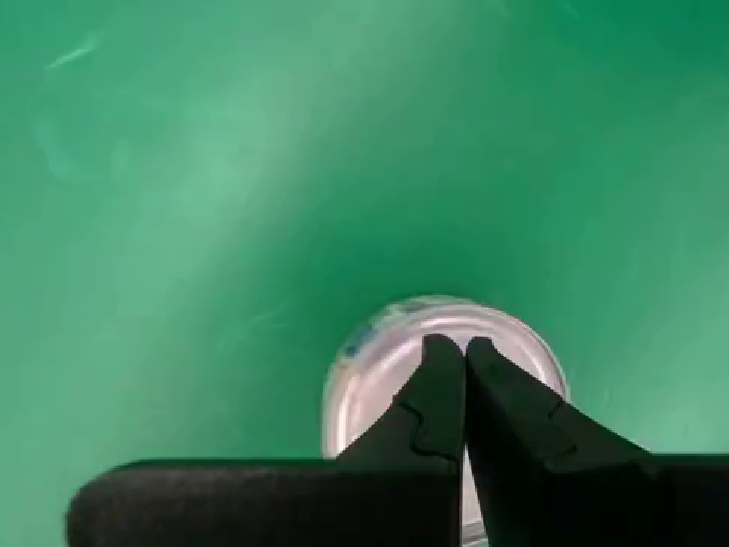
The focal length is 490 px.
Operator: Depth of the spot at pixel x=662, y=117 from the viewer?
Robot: around 193 millimetres
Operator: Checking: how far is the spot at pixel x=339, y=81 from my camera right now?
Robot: around 176 millimetres
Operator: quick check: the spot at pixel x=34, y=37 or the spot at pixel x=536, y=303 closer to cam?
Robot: the spot at pixel x=34, y=37
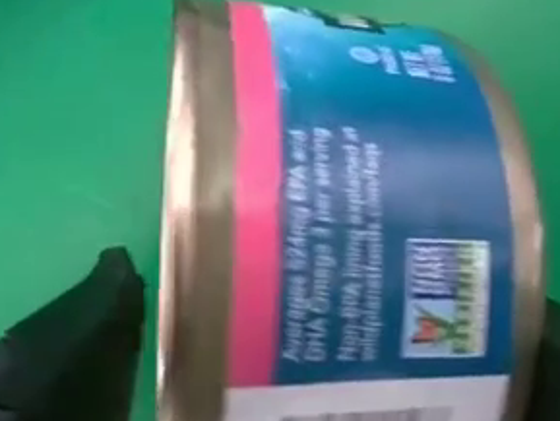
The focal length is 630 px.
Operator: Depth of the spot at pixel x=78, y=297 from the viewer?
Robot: around 85 millimetres
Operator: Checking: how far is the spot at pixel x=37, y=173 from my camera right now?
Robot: around 147 millimetres
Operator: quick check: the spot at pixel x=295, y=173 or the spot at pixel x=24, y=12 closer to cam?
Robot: the spot at pixel x=295, y=173
